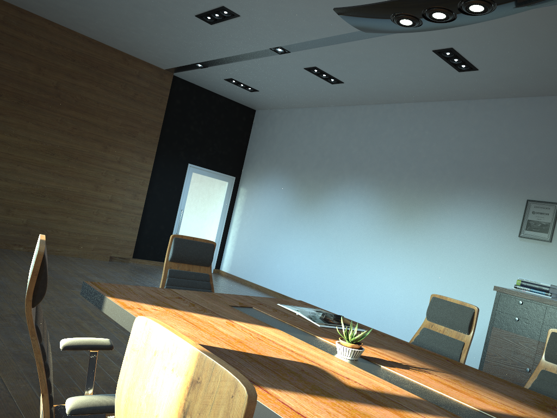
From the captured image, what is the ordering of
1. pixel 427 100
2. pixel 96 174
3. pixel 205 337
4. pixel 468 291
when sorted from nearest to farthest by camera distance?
pixel 205 337 → pixel 468 291 → pixel 427 100 → pixel 96 174

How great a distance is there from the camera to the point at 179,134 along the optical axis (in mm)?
9536

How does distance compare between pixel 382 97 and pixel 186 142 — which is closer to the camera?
pixel 382 97

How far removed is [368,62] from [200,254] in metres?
4.02

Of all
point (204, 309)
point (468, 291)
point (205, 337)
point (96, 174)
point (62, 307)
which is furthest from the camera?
point (96, 174)

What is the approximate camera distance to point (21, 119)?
762cm

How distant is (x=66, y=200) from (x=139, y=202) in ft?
4.34

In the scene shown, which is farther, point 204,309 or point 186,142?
point 186,142

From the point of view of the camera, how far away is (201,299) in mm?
3010

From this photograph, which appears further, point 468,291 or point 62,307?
point 468,291

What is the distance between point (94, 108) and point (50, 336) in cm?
532

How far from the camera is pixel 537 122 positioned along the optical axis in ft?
20.2

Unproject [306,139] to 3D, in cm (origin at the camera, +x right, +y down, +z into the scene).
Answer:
(54, -177, 930)

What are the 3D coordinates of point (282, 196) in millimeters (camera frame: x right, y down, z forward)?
(70, -695, 9552)

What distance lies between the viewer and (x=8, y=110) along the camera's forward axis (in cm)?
748

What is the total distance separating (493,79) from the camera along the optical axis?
236 inches

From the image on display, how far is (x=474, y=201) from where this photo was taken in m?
6.62

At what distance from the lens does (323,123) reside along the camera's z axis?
901 centimetres

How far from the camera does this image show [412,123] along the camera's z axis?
756cm

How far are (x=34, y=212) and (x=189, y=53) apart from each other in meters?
3.64

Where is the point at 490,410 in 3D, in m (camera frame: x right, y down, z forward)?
(0.89, 0.75, 2.03)

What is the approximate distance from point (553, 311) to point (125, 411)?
517cm

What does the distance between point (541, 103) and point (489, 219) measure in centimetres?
160
